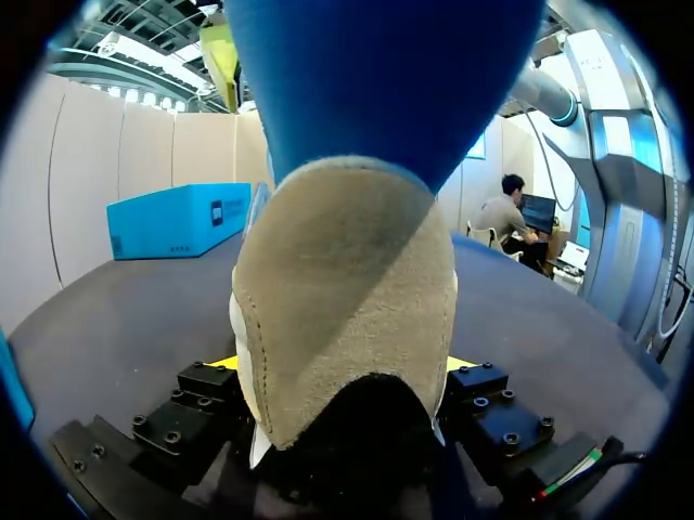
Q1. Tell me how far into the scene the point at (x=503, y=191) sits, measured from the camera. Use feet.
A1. 5.4

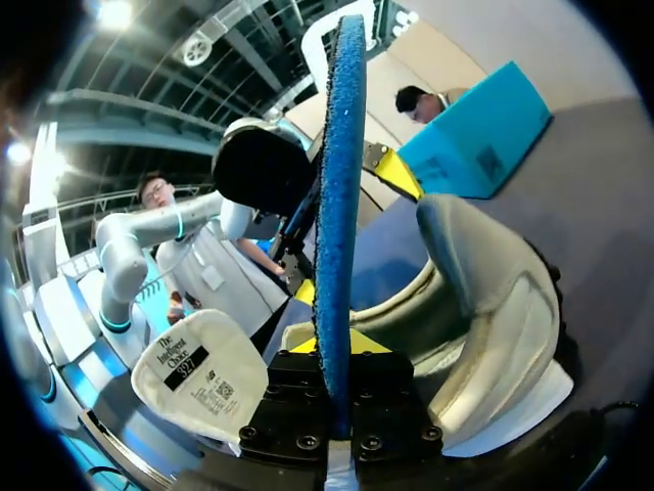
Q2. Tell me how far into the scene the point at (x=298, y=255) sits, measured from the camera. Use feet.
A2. 0.6

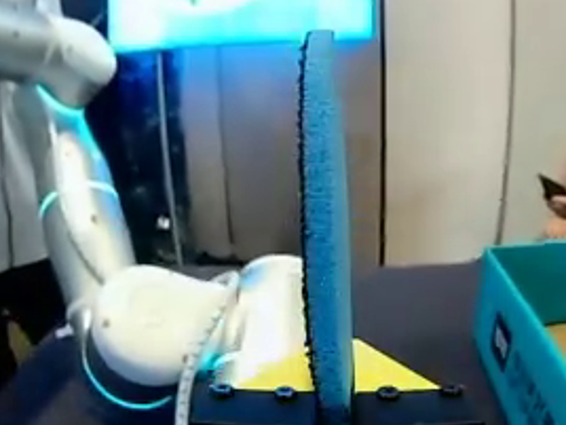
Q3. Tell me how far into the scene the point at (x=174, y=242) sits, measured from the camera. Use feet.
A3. 7.1

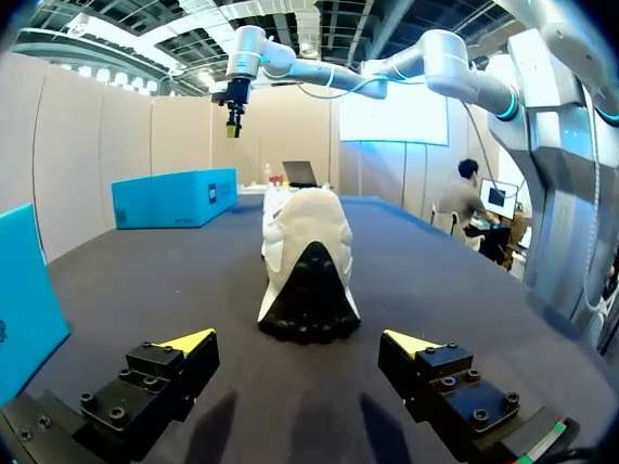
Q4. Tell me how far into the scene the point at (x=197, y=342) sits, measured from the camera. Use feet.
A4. 0.3

